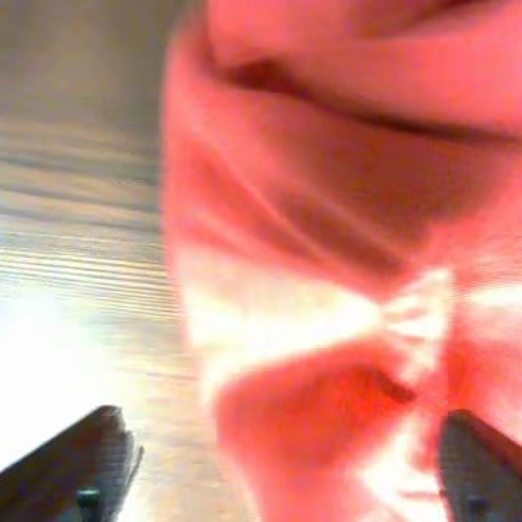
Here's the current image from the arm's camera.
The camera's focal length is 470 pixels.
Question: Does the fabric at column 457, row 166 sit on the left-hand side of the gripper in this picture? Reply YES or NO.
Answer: NO

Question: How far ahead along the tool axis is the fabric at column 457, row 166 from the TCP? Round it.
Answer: Around 9cm to go.

